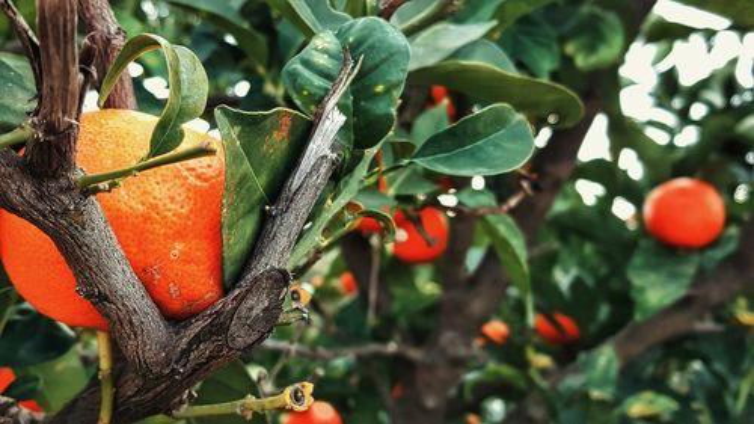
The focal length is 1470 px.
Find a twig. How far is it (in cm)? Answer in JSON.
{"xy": [303, 180], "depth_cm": 45.8}
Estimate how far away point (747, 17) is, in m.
0.646
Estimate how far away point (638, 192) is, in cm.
120.4
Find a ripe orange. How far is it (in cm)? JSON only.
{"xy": [685, 213], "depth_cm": 109.1}
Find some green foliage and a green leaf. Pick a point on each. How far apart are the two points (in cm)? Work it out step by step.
Green foliage: pixel (178, 85), depth: about 42.1 cm
Green leaf: pixel (254, 174), depth: about 46.3 cm
Difference in the image plane: about 3.0 cm
Depth difference = 46.3 - 42.1 = 4.2 cm
Total distance = sqrt(difference in the image plane^2 + depth difference^2) = sqrt(3.0^2 + 4.2^2) = 5.2 cm
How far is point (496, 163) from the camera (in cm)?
56.2
